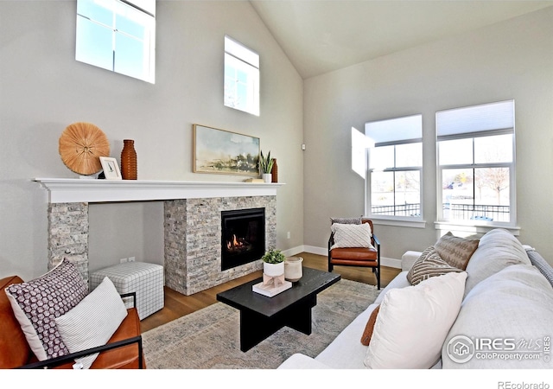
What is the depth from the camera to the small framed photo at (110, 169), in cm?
270.9
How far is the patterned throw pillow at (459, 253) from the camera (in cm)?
205.3
